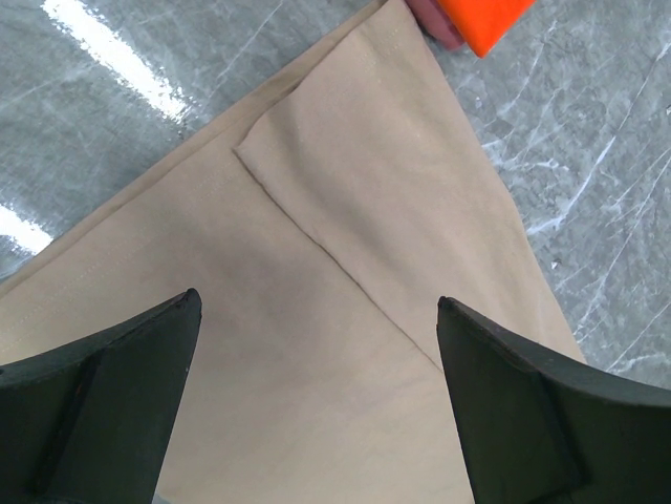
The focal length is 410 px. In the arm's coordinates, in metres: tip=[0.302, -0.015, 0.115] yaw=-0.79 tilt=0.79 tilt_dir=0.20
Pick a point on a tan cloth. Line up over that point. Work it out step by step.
Tan cloth: pixel (316, 401)
Going straight down, the gripper lands at: (238, 246)
Offset right in the picture ~ 0.051 m
Offset up in the picture ~ -0.119 m
Picture right, in the arm's axes = (cos(yaw), sin(yaw)) = (cos(-0.79), sin(-0.79)) = (0.704, -0.710)
Picture up, in the arm's axes = (-sin(yaw), cos(yaw)) = (0.710, 0.704)
Move = offset right * picture right + offset up * picture up = 0.051 * (0.704, -0.710) + (-0.119) * (0.710, 0.704) = (-0.049, -0.120) m
Target = tip + move = (0.302, -0.015) + (-0.049, -0.120) = (0.253, -0.135) m
Distance to move = sqrt((-0.049)**2 + (-0.120)**2) = 0.130 m
Lined up before moving (within 0.02 m)? 0.130 >= 0.02, so no
